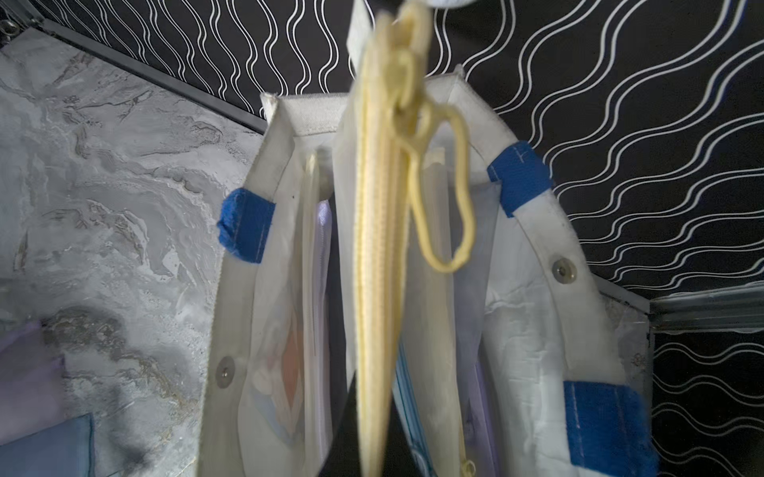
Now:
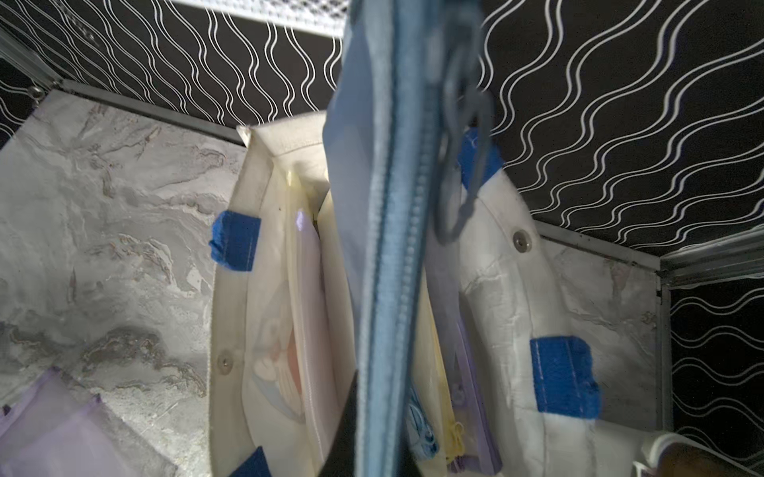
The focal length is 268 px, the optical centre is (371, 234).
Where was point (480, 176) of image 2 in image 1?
[522, 195]
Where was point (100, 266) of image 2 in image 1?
[60, 233]
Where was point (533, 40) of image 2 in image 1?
[580, 63]
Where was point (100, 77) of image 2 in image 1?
[89, 24]
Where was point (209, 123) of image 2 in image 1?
[207, 95]
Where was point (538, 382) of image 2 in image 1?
[572, 431]
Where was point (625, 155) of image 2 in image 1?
[643, 196]
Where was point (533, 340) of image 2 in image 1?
[567, 382]
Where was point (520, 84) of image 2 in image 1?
[554, 107]
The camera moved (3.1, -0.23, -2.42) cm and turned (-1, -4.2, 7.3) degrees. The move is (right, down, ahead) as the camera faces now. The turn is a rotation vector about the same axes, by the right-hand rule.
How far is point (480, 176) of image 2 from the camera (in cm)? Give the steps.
In image 1: (522, 195)
Lens distortion: small
With the camera's turn undone = (522, 195) rotated by (1, 4.2, -7.3) degrees = (543, 167)
Disparity in x = 543 − 480 = 63 px
Pixels from centre = 543 − 371 = 172 px
Depth = (focal length × move right − pixels from centre × move ahead) / disparity = (268 × 3.1 − 172 × (-2.42)) / 63 = (830.8 − (-416.24)) / 63 = 1247.04 / 63 = 19.8 cm
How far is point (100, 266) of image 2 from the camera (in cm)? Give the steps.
In image 1: (60, 233)
Lens distortion: small
With the camera's turn undone = (60, 233) rotated by (1, 4.2, -7.3) degrees = (105, 264)
Disparity in x = 105 − 100 = 5 px, too small to triangulate
Depth ≈ 41.1 cm
